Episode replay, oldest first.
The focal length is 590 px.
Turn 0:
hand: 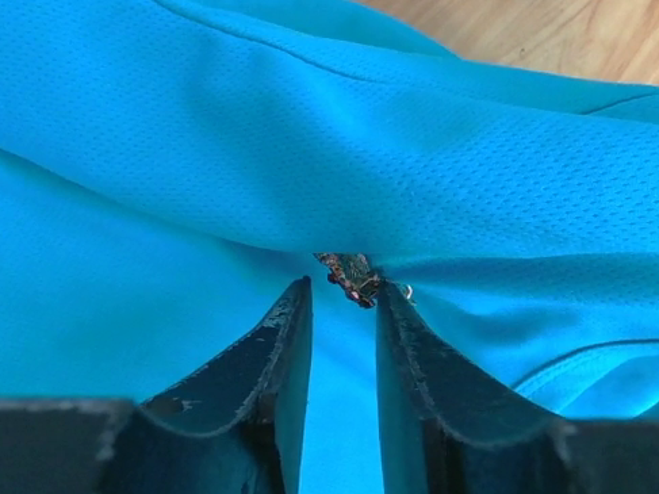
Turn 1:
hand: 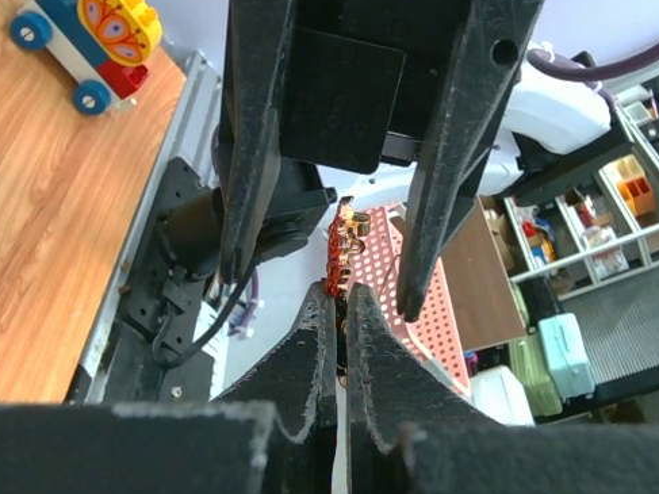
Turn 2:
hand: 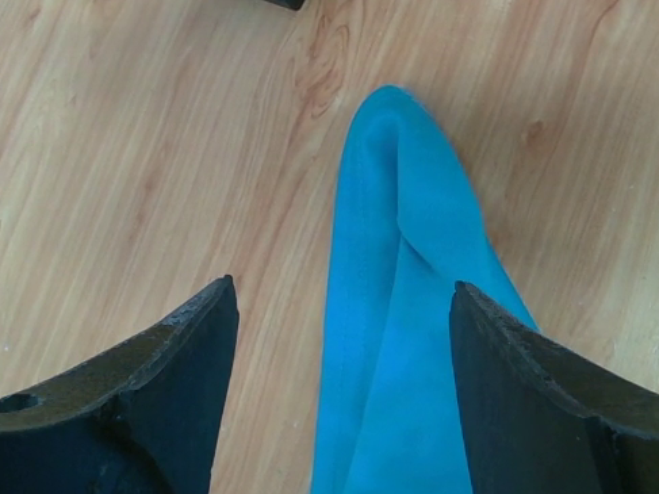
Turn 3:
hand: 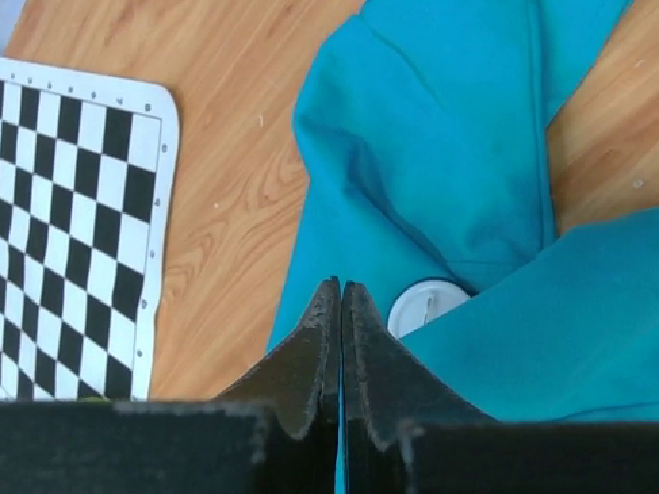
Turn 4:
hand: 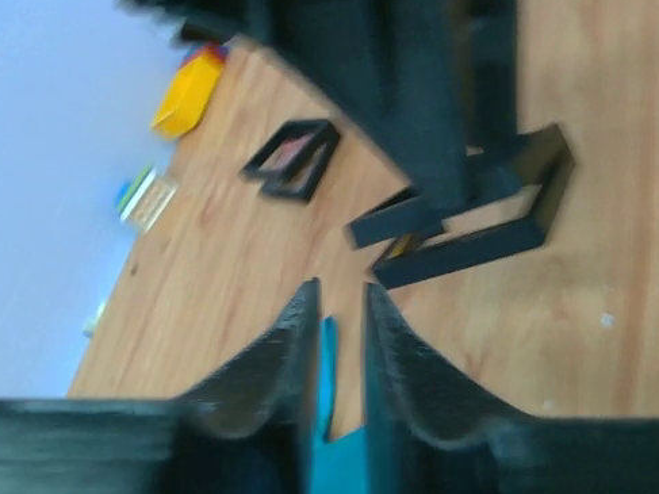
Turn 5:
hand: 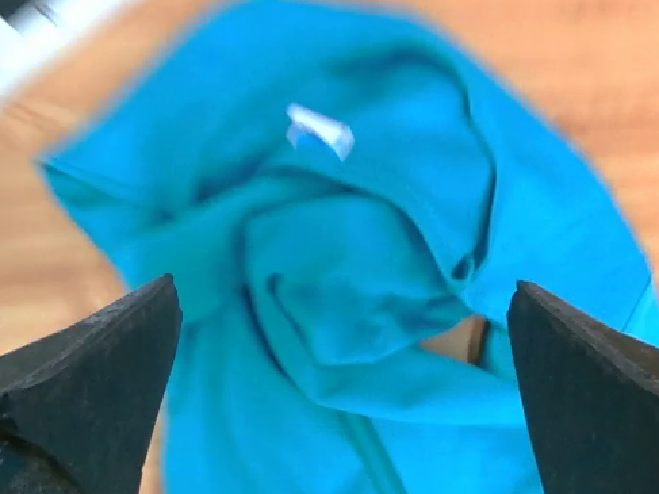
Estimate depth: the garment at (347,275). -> Approx. 26.3 centimeters
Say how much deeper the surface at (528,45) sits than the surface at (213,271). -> Approx. 7.0 centimeters
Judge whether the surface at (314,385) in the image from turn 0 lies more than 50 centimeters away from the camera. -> No
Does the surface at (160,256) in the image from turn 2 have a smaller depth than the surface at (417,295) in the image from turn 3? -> No
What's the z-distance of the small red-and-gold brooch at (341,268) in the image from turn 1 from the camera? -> Approx. 14.4 centimeters
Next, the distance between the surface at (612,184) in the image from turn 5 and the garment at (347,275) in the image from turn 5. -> Approx. 17.8 centimeters
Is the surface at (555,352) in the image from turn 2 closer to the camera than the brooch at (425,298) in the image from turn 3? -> Yes
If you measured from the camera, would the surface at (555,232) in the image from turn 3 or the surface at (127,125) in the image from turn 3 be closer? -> The surface at (555,232) in the image from turn 3
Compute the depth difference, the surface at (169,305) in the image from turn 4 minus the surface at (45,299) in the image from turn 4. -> Approx. -9.6 centimeters
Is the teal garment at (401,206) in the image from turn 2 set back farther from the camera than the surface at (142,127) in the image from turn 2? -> No
